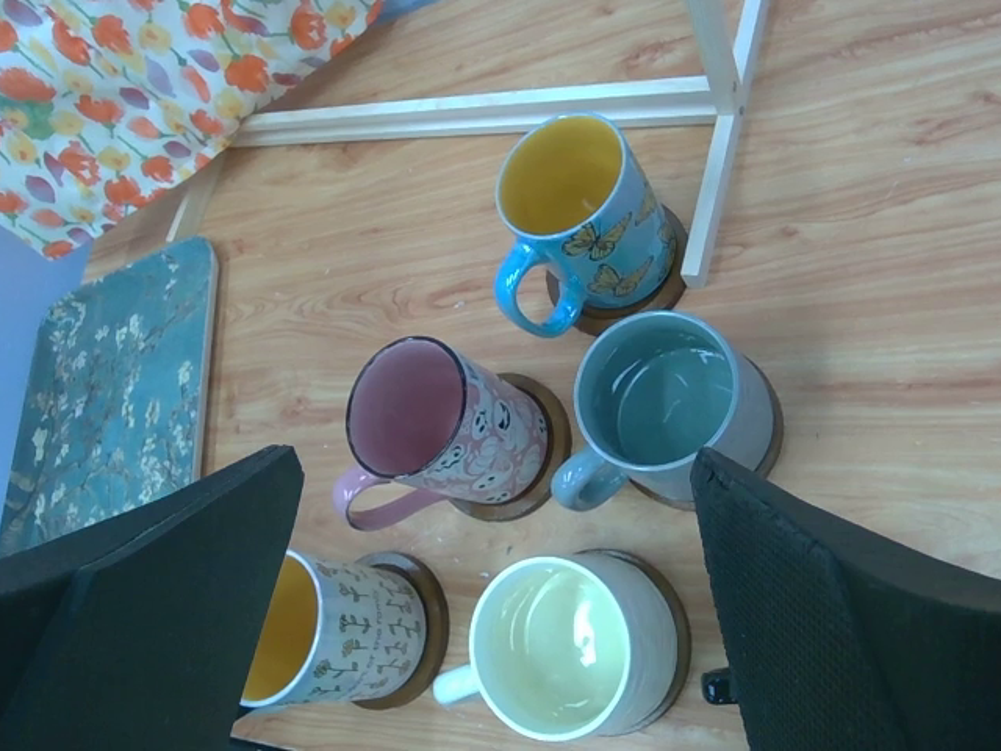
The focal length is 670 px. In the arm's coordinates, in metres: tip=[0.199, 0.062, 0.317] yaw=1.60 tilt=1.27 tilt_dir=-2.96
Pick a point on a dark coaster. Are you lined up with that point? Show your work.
Dark coaster: at (429, 618)
Where the gripper would land if lowered straight down: (734, 567)
Offset right in the image ~ -0.212 m
Offset up in the image ~ -0.028 m
Image right, in the arm's axes = (cos(yaw), sin(yaw)) = (cos(1.60), sin(1.60)) = (-0.029, 1.000)
Image up, in the arm's axes = (-sin(yaw), cos(yaw)) = (-1.000, -0.029)
Move = offset right * image right + offset up * image up = -0.212 * (-0.029, 1.000) + (-0.028) * (-1.000, -0.029) = (0.034, -0.211) m
Goal = tip + move = (0.199, 0.062) + (0.034, -0.211) = (0.233, -0.149) m
Distance to move = sqrt(0.034**2 + (-0.211)**2) = 0.214 m
Lined up (within 0.02 m)? 0.214 >= 0.02, so no
